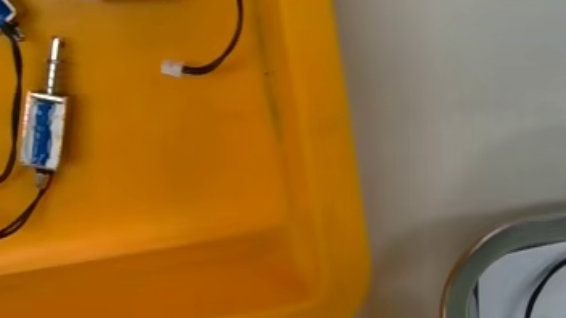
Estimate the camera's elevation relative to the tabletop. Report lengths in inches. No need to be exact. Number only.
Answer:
10
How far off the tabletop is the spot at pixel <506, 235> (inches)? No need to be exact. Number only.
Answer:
1
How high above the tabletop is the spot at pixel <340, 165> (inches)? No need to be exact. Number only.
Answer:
3
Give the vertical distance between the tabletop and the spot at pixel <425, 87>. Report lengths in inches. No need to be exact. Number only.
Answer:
0
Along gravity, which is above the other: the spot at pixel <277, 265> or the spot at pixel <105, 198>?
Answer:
spot at pixel <277, 265>
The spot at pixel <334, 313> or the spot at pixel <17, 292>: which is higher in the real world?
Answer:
spot at pixel <334, 313>
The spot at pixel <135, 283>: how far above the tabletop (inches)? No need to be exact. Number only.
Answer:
1
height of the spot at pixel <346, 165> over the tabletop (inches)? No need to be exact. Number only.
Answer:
3
